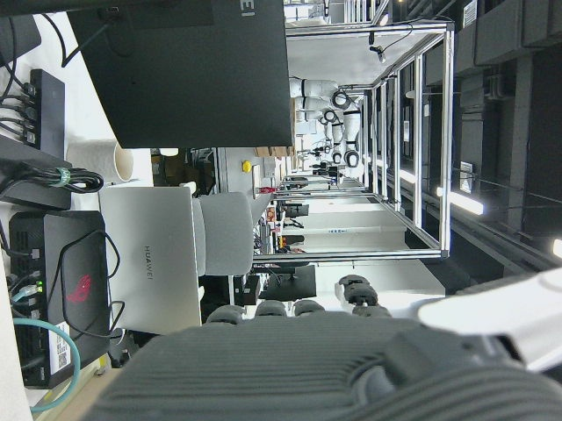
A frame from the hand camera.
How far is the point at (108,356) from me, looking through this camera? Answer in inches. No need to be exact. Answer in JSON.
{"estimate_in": 32}
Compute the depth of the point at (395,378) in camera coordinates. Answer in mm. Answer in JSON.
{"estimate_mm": 79}
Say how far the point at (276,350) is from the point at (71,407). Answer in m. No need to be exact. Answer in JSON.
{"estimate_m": 0.74}
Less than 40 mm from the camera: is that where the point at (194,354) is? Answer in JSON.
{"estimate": false}
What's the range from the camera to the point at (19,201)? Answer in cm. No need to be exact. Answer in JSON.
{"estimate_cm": 60}
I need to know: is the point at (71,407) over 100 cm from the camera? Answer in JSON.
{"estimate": false}
